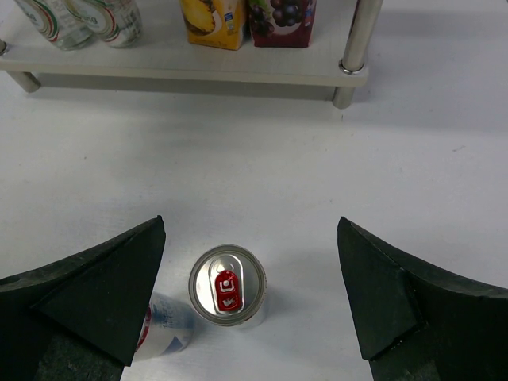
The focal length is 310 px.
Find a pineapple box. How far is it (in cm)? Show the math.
Pixel: (214, 21)
Opposite edges: (186, 25), (245, 25)
Size in the image = 245 - 186 = 59 px
Physical size ≈ 7.1 cm
Distance = focal length × physical size / size in the image = 310 × 7.1 / 59 = 37.3 cm
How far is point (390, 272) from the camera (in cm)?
8.5
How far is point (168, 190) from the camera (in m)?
0.38
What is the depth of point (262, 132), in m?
0.41
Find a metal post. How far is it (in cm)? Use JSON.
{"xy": [350, 61], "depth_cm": 35.5}
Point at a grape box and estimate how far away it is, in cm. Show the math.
Pixel: (281, 23)
Opposite edges: (250, 23), (313, 23)
Size in the image = 313 - 250 = 63 px
Physical size ≈ 7.3 cm
Distance = focal length × physical size / size in the image = 310 × 7.3 / 63 = 35.9 cm
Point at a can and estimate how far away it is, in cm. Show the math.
Pixel: (228, 277)
Opposite edges: (228, 244), (228, 325)
Size in the image = 325 - 244 = 81 px
Physical size ≈ 5.2 cm
Distance = focal length × physical size / size in the image = 310 × 5.2 / 81 = 19.9 cm
